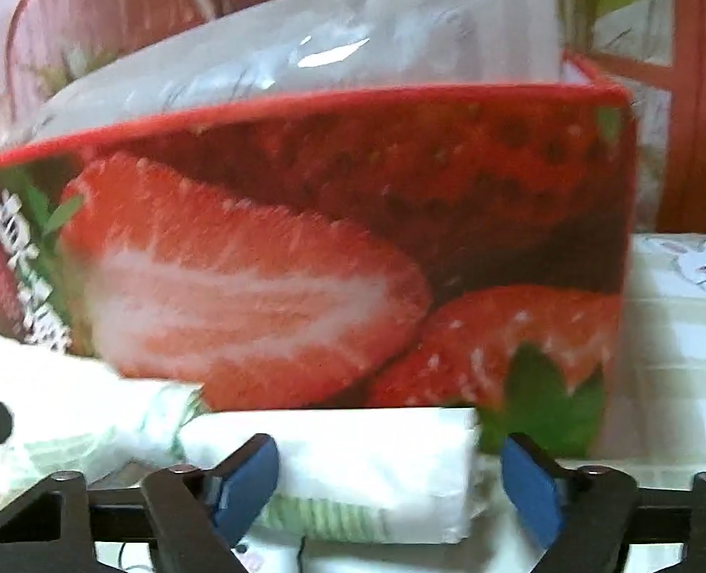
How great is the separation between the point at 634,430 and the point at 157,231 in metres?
0.20

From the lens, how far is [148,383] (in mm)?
209

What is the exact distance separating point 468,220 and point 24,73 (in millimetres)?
713

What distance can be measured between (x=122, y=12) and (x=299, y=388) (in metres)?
0.50

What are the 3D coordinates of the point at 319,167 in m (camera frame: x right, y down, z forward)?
(-0.010, -0.035, 0.156)

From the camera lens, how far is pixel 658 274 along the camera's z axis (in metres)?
0.30

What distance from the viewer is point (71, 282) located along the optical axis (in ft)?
0.70

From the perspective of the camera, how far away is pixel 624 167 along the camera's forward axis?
129mm

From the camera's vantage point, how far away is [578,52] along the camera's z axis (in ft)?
1.33

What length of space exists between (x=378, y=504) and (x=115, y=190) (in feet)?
0.46

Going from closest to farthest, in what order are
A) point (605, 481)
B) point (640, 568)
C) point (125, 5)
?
point (605, 481)
point (640, 568)
point (125, 5)

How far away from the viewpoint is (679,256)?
1.036 feet

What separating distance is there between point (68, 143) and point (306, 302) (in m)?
0.11

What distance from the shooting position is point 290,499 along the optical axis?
0.14 m

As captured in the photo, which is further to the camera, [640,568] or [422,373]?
[422,373]

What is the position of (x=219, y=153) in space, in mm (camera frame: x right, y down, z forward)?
(-42, -42, 164)

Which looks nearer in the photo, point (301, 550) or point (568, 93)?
point (568, 93)

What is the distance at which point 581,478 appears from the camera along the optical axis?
0.09 metres

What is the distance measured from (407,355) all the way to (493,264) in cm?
4.4

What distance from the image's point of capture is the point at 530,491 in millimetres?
100

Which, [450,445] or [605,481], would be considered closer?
[605,481]

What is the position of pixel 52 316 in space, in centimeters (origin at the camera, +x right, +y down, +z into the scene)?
(-14.5, 1.2, 23.1)

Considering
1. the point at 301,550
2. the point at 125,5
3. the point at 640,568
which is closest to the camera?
the point at 640,568
